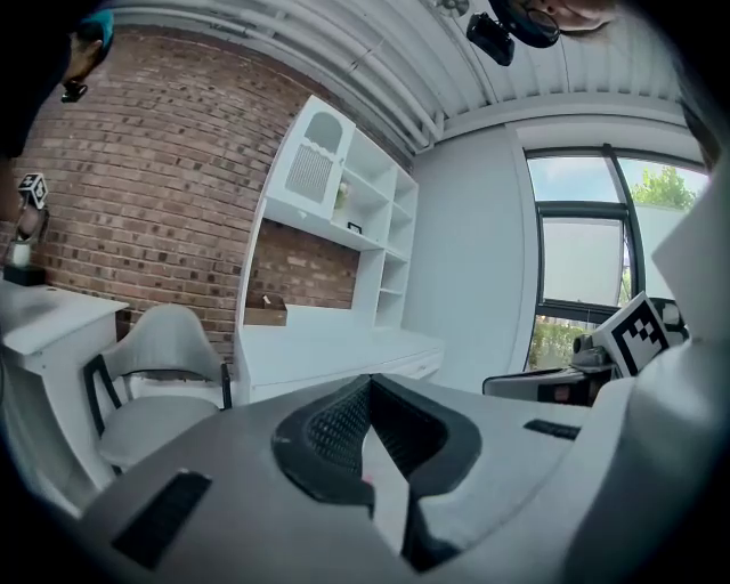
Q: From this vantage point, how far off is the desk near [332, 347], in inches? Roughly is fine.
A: about 24 in
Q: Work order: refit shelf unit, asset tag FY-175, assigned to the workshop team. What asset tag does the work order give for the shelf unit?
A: FY-175
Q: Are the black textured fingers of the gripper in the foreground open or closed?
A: Partly open, tips together
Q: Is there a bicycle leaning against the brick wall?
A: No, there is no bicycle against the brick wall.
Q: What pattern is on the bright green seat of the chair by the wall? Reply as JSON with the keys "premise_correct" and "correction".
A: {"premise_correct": false, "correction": "The chair's seat is grey or off-white, not bright green."}
